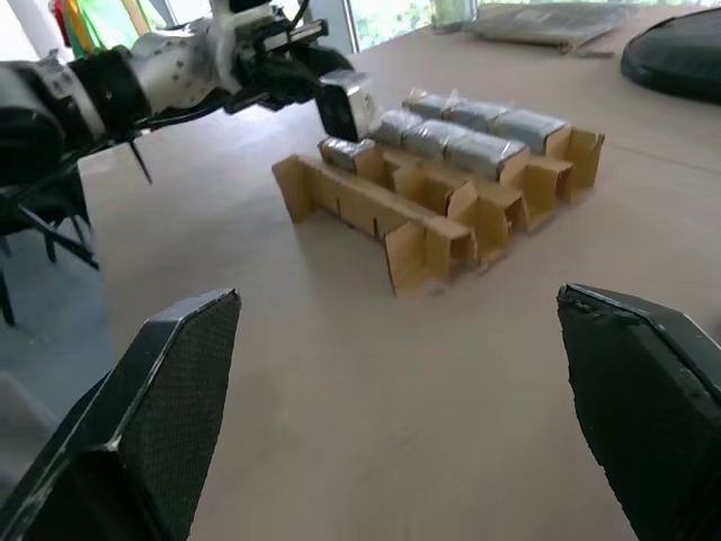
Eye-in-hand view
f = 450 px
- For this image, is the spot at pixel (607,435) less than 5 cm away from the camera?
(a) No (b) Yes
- (a) No
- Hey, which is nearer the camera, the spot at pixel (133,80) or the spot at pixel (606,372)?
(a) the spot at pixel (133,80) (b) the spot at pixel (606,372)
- (b) the spot at pixel (606,372)
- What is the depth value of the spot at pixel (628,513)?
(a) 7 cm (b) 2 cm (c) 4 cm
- (a) 7 cm
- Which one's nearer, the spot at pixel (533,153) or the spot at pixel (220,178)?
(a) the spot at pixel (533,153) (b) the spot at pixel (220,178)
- (a) the spot at pixel (533,153)
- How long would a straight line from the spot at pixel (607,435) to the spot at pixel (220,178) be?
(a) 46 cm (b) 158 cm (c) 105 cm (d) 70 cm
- (a) 46 cm
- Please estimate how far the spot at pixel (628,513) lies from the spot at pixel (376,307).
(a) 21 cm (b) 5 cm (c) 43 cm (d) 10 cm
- (a) 21 cm
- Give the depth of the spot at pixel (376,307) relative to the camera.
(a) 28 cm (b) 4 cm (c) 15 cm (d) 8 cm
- (a) 28 cm
